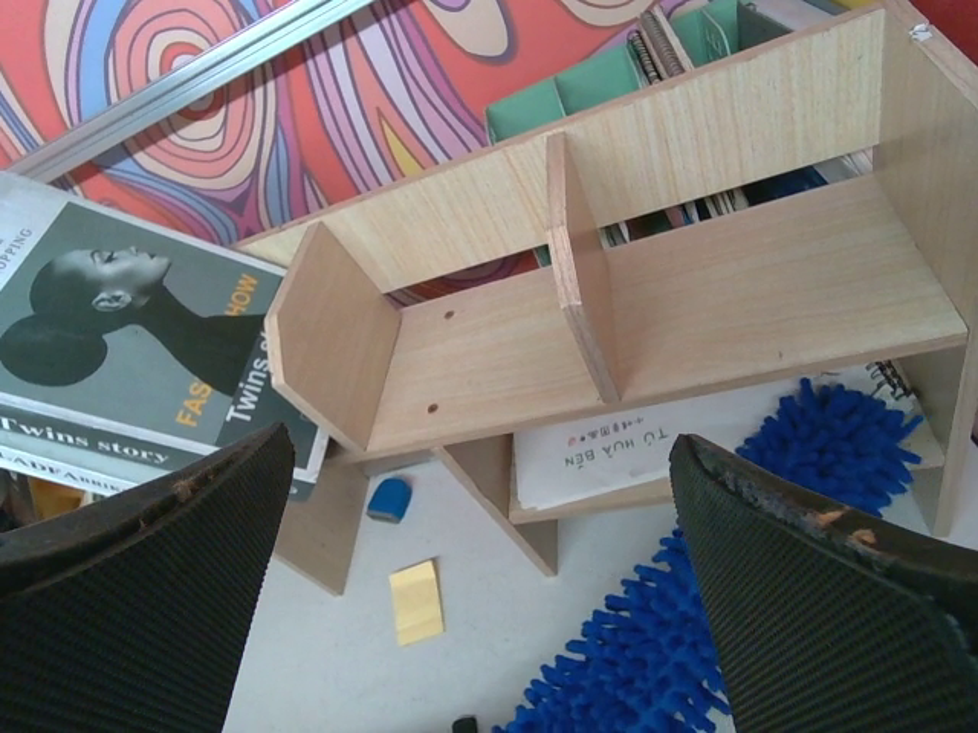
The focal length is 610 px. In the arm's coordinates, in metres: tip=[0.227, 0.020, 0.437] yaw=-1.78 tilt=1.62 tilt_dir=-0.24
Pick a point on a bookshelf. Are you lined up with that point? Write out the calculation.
Bookshelf: at (847, 274)
Where the gripper would land if lowered vertically: (650, 664)
Offset right in the image ≈ 0.153 m
Offset up in the image ≈ 0.198 m
Image right, in the arm's axes = (cos(yaw), sin(yaw)) = (cos(-1.78), sin(-1.78)) = (-0.208, -0.978)
Image up, in the arm's axes = (-sin(yaw), cos(yaw)) = (0.978, -0.208)
Move = offset right × image right + offset up × image up = 0.153 × (-0.208, -0.978) + 0.198 × (0.978, -0.208) = (0.162, -0.191) m
Target = tip + move = (0.227, 0.020) + (0.162, -0.191) = (0.389, -0.171) m
Distance to move = √(0.162² + (-0.191)²) = 0.250 m
Lined up (within 0.02 m)? 0.250 ≥ 0.02, so no
